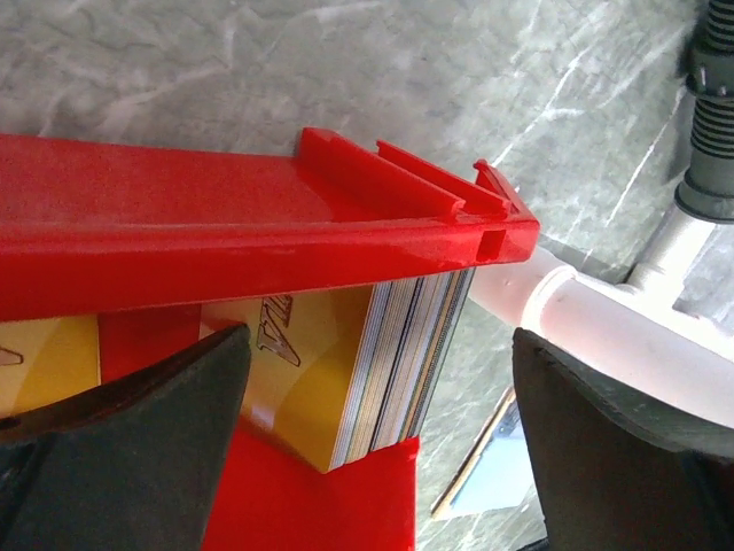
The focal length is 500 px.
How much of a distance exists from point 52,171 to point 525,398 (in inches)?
4.71

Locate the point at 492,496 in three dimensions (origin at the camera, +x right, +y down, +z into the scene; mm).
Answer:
(100, 175, 385)

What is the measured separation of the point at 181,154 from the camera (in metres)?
0.131

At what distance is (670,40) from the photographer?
0.240 metres

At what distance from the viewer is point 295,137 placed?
6.00 inches

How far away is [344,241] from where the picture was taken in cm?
8.9

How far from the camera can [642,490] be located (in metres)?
0.067

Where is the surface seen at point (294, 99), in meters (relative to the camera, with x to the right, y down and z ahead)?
(-0.021, -0.051, 0.146)

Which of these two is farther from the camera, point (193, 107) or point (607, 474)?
point (193, 107)

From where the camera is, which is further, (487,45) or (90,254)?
(487,45)

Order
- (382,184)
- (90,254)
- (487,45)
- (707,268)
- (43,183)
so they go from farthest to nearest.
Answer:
(707,268) → (487,45) → (382,184) → (43,183) → (90,254)

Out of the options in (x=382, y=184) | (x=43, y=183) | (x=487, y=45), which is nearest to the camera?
(x=43, y=183)

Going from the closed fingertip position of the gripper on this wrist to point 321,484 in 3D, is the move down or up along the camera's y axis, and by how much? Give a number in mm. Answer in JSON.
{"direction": "down", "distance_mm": 49}

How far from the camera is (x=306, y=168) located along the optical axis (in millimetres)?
146

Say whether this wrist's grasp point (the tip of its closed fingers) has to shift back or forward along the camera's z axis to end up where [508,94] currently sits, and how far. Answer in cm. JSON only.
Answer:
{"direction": "forward", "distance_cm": 4.5}

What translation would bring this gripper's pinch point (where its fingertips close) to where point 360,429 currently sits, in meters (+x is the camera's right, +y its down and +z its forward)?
(-0.005, 0.029, 0.003)

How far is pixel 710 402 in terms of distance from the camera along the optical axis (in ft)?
0.470

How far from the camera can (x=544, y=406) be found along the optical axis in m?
0.112

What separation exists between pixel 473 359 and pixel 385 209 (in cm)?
17.6

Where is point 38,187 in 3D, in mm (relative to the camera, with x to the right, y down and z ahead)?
(-60, -16, 94)

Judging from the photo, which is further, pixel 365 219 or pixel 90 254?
pixel 365 219

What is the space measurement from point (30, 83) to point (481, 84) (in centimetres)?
14.0

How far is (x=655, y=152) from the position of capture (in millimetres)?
284

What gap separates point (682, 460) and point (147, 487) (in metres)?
0.087

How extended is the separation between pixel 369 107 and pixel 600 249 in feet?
0.676

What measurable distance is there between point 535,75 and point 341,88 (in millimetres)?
91

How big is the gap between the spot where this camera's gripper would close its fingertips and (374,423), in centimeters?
2.8
